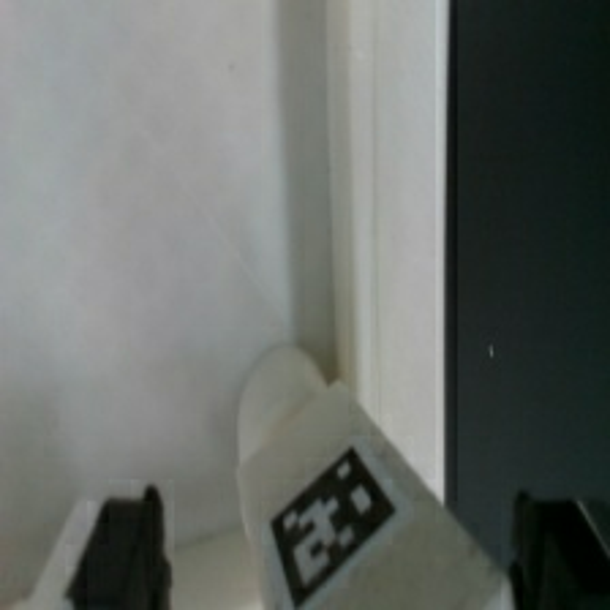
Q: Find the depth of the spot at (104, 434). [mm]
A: 137mm
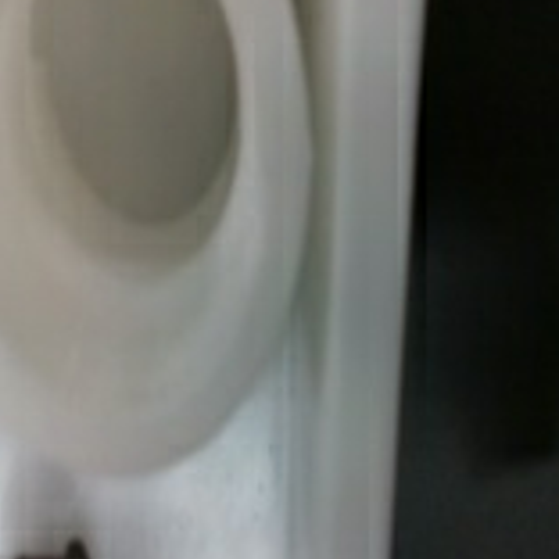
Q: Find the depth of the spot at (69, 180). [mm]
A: 80mm
